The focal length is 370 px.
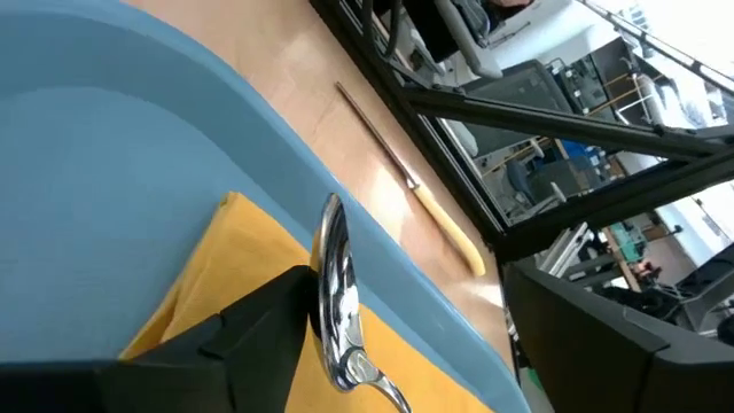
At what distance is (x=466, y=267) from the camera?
34.8 cm

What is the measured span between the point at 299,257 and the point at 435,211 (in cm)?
19.7

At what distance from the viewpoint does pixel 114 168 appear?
0.390ft

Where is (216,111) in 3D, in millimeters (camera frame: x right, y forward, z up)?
(-63, 151, 40)

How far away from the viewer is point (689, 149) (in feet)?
1.14

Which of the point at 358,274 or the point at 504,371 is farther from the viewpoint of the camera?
the point at 504,371

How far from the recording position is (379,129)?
31.7cm

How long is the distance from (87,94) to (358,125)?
0.626 ft

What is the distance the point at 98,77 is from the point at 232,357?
0.11 m

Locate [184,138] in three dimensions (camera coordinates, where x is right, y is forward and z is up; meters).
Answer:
(-0.073, 0.145, 0.028)

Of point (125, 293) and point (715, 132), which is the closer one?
point (125, 293)

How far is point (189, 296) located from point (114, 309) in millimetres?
20

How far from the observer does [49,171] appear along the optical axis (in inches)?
4.08

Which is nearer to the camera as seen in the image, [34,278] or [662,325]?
[662,325]

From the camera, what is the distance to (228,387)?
6.0cm

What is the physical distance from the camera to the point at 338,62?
30.7 cm

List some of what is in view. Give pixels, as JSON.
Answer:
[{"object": "metal spoon", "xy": [334, 275]}]

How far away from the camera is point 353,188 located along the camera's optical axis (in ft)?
0.79
